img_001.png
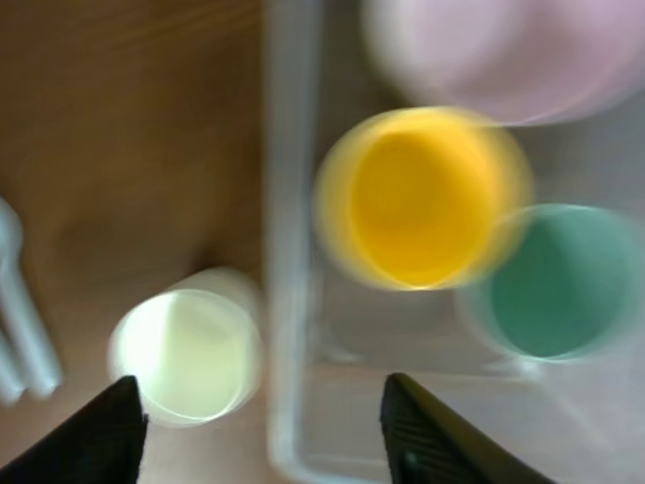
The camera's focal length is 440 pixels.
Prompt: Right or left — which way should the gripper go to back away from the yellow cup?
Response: left

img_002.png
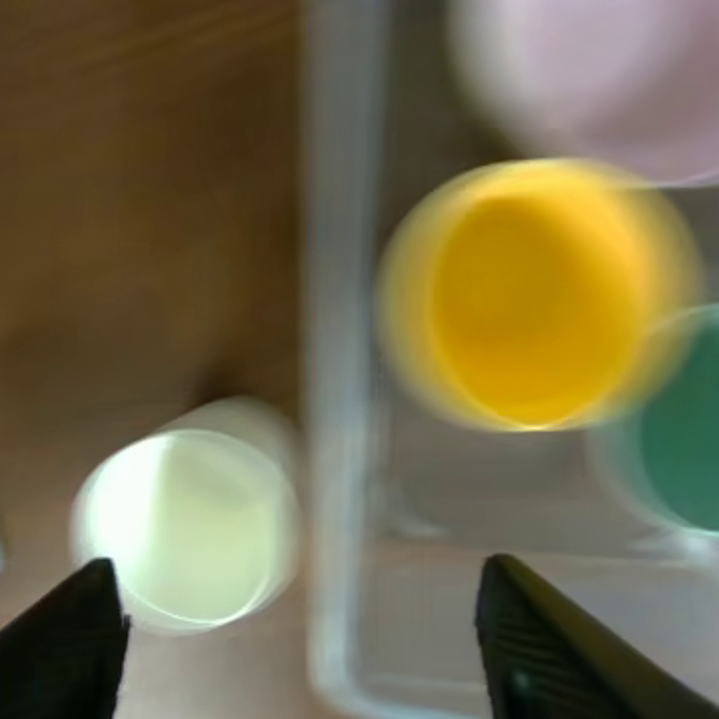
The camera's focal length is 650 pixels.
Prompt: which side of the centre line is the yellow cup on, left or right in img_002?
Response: right

